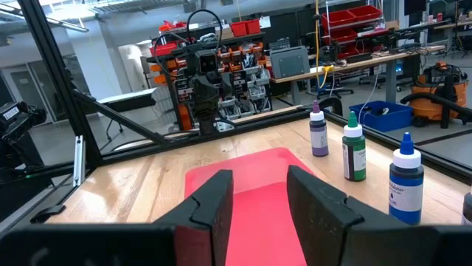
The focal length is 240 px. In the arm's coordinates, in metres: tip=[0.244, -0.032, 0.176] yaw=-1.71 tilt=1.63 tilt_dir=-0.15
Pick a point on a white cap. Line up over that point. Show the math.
White cap: pixel (408, 162)
Spot straight below the gripper: below the picture
Gap right in the picture ≈ 0.172 m
Gap up in the picture ≈ 0.154 m
Picture right, in the arm's axes = (cos(yaw), sin(yaw)) = (cos(-1.71), sin(-1.71)) = (-0.139, -0.990)
Picture up, in the arm's axes = (-sin(yaw), cos(yaw)) = (0.990, -0.139)
Move = gap right × picture right + gap up × picture up = 0.172 × (-0.139, -0.990) + 0.154 × (0.990, -0.139) = (0.129, -0.192) m
Goal = tip + move = (0.244, -0.032) + (0.129, -0.192) = (0.373, -0.224) m
Distance to move = √(0.129² + (-0.192)²) = 0.231 m
Lined up already (within 0.02 m)? 0.231 ≥ 0.02, so no
